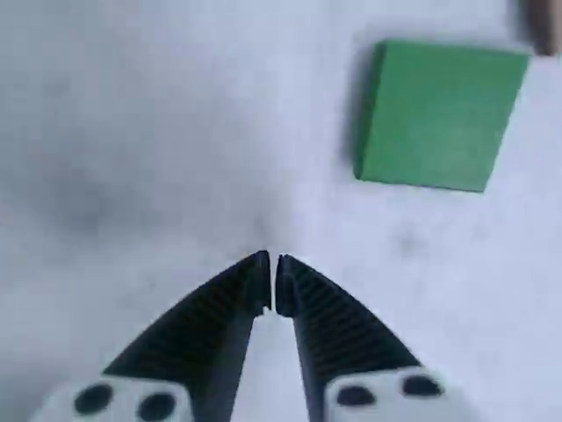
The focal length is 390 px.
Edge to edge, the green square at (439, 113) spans 3.9 cm.
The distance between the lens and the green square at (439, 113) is 9.8 cm.
